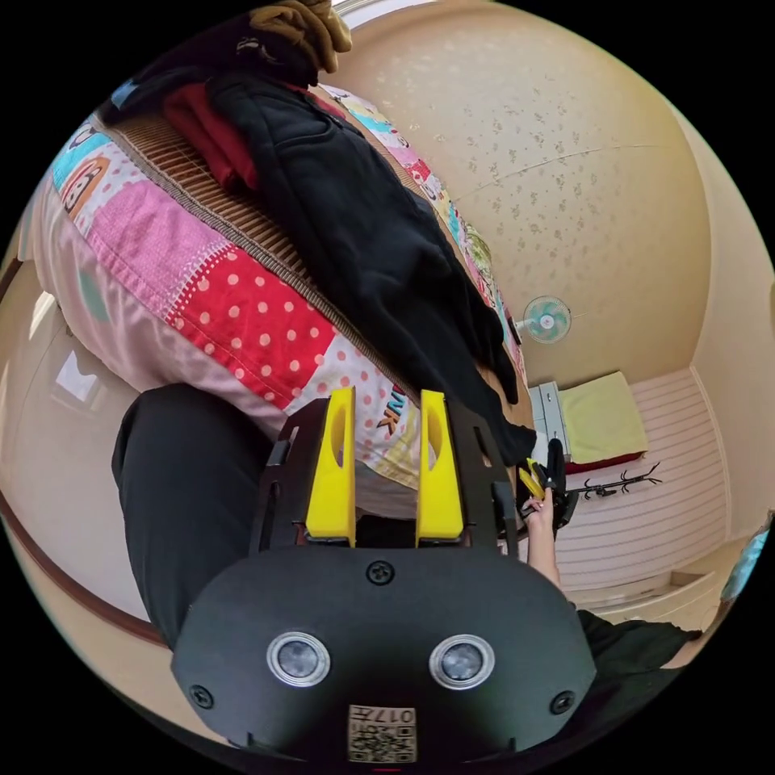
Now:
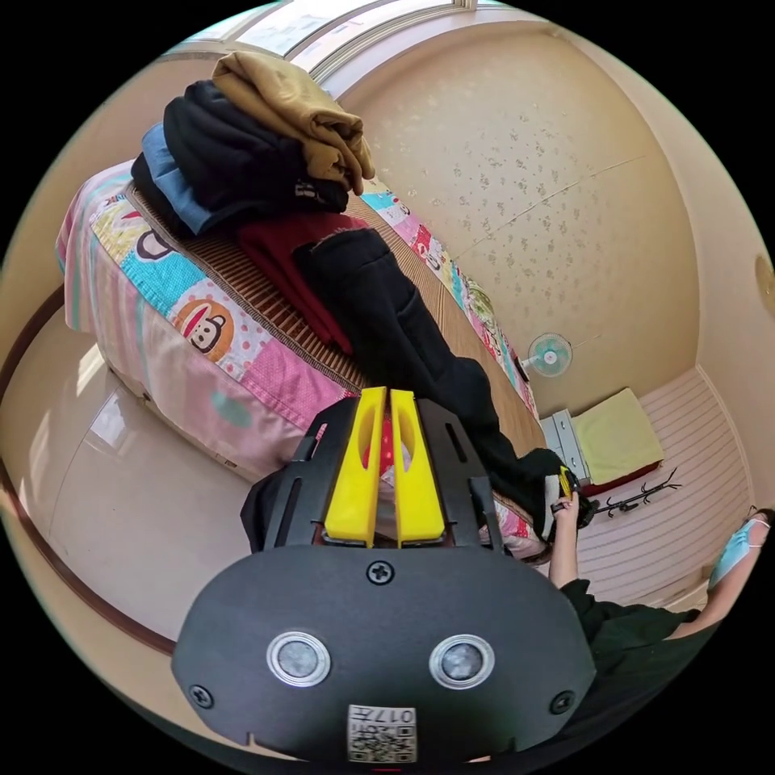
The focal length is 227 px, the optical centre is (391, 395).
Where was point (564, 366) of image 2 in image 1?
[560, 333]
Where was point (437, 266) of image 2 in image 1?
[434, 197]
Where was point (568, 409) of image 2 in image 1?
[556, 382]
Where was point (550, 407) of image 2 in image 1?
[539, 377]
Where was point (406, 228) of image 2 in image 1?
[401, 154]
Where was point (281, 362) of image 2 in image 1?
[140, 201]
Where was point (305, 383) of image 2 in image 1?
[162, 226]
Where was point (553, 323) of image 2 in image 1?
[554, 287]
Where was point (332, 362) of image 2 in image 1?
[226, 210]
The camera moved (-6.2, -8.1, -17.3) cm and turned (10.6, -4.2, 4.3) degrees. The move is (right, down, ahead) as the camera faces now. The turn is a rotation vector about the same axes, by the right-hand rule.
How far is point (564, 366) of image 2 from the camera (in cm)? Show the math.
Same point in image 1: (560, 333)
Lens distortion: too large to triangulate
Depth ~ 174.3 cm
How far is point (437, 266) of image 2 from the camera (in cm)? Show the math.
Same point in image 1: (434, 197)
Lens distortion: too large to triangulate
Depth ~ 123.7 cm
